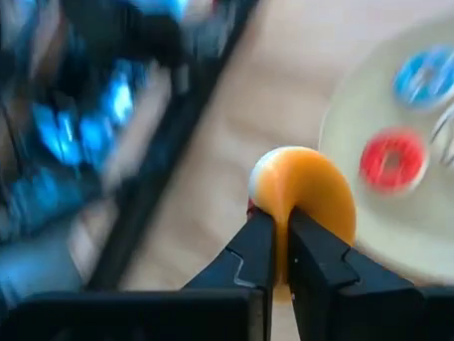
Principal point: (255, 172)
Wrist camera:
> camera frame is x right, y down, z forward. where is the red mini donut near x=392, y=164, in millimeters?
(103, -3, 238)
